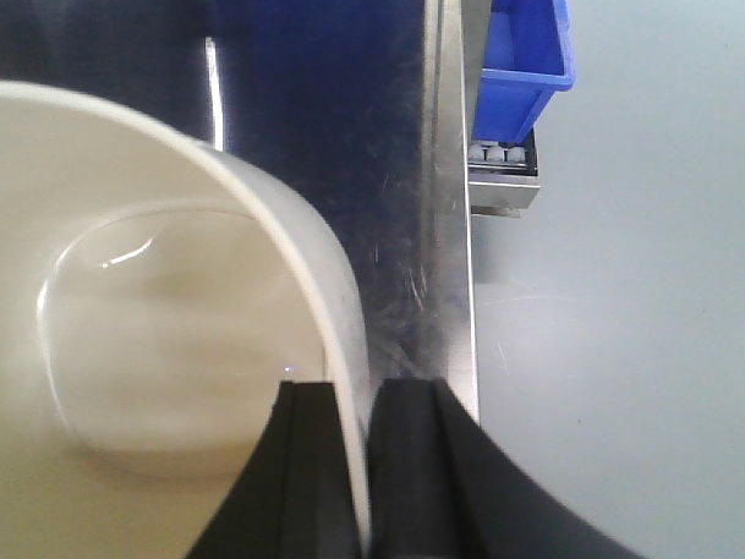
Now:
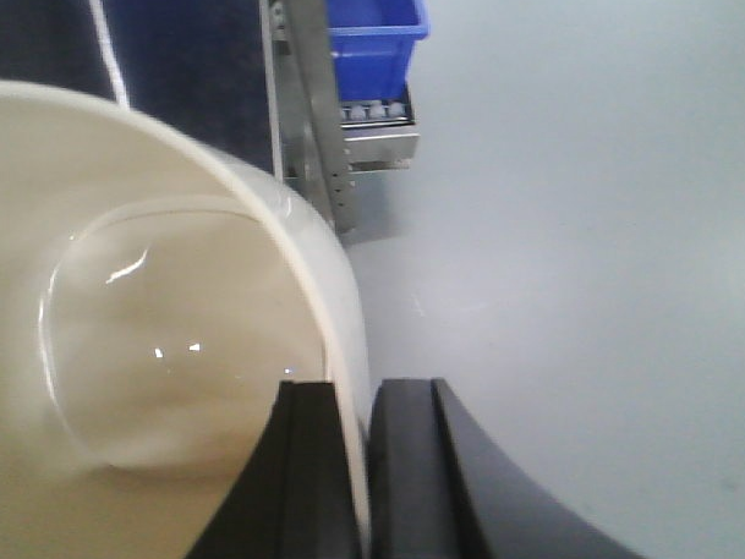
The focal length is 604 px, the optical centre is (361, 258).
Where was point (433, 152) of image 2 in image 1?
[546, 200]
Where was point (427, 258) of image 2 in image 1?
[525, 319]
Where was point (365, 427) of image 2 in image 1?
on the gripper
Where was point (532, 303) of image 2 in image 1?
[640, 390]
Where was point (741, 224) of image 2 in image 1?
out of view
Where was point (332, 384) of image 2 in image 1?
on the gripper
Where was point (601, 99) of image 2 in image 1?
[744, 165]
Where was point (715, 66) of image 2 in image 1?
out of view
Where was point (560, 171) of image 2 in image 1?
[689, 242]
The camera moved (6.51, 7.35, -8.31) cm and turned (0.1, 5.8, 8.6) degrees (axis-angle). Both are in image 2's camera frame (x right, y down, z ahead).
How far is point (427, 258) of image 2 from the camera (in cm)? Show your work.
In image 1: (525, 319)
Lens distortion: small
Without the rotation = (525, 319) rotated by (-0.1, -5.8, -8.6) degrees = (468, 299)
Shift in x = 468 - 427 = 41 px
Pixels from centre = 468 - 361 = 107 px
Depth = (focal length * move right - pixels from centre * move ahead) / shift = (604 * 6.51 - 107 * (-8.31)) / 41 = (3932.04 - (-889.17)) / 41 = 4821.21 / 41 = 117.6 cm
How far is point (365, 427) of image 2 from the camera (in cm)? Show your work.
In image 1: it moves with the camera, so can't triangulate
Estimated depth ~ 10.2 cm
